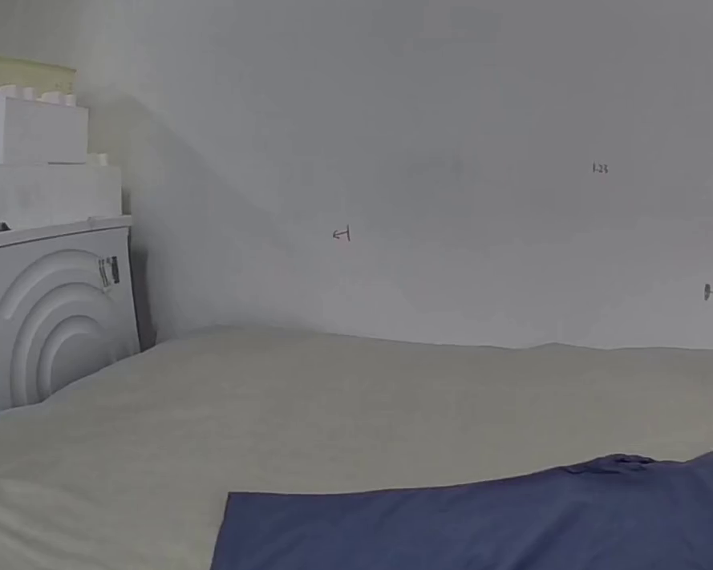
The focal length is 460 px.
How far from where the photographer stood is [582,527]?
343 millimetres

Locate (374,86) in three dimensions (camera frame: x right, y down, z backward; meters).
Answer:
(0.032, -0.511, -1.116)

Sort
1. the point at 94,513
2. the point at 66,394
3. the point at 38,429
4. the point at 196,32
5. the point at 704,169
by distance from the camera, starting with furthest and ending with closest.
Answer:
the point at 196,32, the point at 704,169, the point at 66,394, the point at 38,429, the point at 94,513

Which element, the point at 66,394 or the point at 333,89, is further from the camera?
the point at 333,89

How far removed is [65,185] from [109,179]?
0.180 meters

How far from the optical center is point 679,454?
1.533 ft

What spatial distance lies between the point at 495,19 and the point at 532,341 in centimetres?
84.2

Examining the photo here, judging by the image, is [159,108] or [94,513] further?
[159,108]

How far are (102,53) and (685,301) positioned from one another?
1.921 meters

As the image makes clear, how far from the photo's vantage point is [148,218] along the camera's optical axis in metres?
1.320

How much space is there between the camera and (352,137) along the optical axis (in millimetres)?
1147

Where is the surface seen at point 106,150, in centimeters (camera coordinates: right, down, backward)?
(-80.9, -46.9, -133.3)

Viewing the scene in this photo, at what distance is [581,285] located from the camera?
1045 millimetres

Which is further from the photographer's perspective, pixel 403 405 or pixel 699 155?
pixel 699 155

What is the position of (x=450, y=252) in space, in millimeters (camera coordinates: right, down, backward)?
(230, -86, -1120)

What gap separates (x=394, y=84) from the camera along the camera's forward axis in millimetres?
1104

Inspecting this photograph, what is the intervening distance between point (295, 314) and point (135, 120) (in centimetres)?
81.0

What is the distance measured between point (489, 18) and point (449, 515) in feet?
3.733

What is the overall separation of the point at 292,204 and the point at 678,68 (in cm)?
107.5

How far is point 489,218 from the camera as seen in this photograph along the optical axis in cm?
108.7

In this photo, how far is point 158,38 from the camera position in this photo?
124.2cm

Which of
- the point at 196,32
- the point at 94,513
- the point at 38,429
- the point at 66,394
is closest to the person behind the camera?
the point at 94,513

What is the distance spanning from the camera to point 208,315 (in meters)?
1.307
